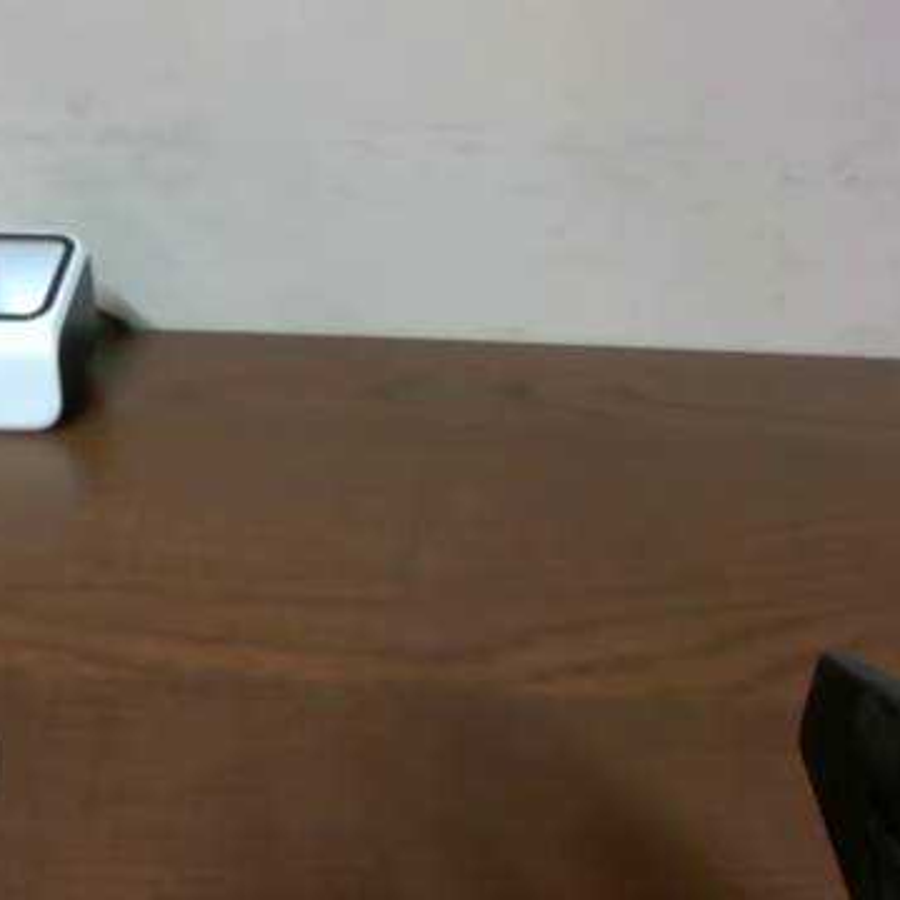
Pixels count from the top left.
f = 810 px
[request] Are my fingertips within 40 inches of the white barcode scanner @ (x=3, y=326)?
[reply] yes
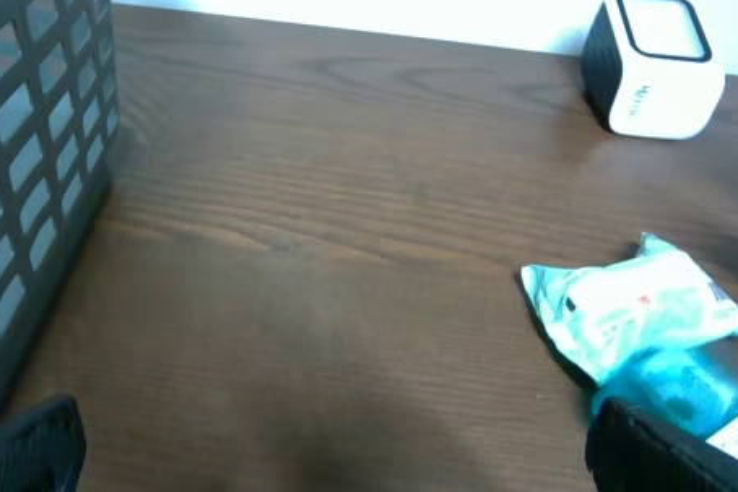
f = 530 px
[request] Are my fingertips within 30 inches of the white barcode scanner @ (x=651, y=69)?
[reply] yes
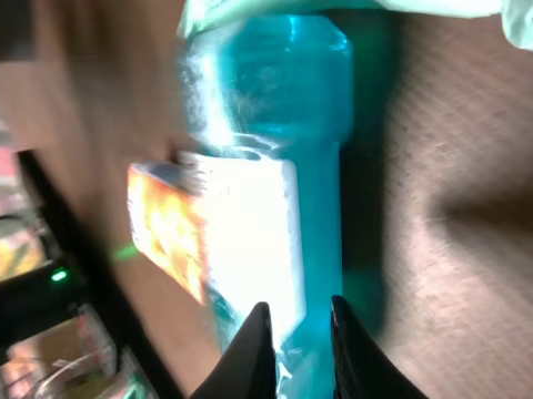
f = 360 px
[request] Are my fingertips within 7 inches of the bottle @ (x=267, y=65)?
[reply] yes
